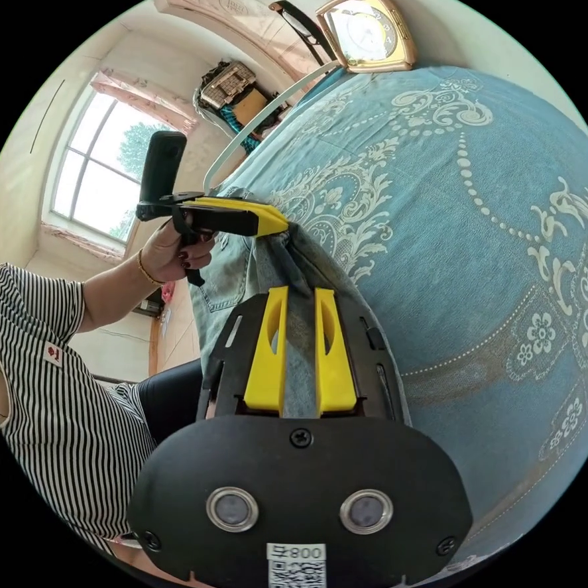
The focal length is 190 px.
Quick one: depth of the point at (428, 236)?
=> In camera coordinates, the point at (428, 236) has a depth of 6.8 inches.
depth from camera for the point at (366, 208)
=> The point at (366, 208) is at a depth of 9.4 inches.
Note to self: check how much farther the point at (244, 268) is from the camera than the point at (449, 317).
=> With the point at (449, 317) set to zero depth, the point at (244, 268) sits at 7.8 inches.
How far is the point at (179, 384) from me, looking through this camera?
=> The camera depth at the point at (179, 384) is 14.1 inches.
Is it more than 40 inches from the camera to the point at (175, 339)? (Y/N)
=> Y.
